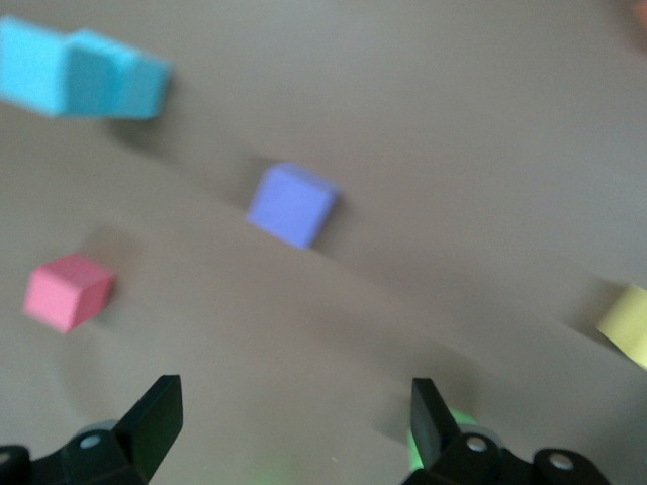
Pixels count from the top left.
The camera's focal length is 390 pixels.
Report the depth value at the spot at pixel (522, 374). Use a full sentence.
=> The spot at pixel (522, 374) sits 44.6 centimetres from the camera.
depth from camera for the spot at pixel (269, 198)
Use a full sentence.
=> The depth of the spot at pixel (269, 198) is 37.4 centimetres.
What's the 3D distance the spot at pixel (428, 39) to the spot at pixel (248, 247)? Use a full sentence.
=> The distance from the spot at pixel (428, 39) to the spot at pixel (248, 247) is 28.6 centimetres.
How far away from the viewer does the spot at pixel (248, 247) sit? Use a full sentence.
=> The camera is separated from the spot at pixel (248, 247) by 45.6 centimetres.
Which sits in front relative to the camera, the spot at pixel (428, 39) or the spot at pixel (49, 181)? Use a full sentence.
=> Measured from the camera, the closer of the spot at pixel (428, 39) and the spot at pixel (49, 181) is the spot at pixel (428, 39).
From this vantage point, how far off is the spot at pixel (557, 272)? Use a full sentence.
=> In this image, the depth of the spot at pixel (557, 272) is roughly 40.9 centimetres.
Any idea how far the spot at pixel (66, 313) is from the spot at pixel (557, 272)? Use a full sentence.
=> The real-world distance between the spot at pixel (66, 313) and the spot at pixel (557, 272) is approximately 54.5 centimetres.
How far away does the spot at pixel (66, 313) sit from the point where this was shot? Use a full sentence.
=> The z-distance from the camera to the spot at pixel (66, 313) is 44.4 centimetres.
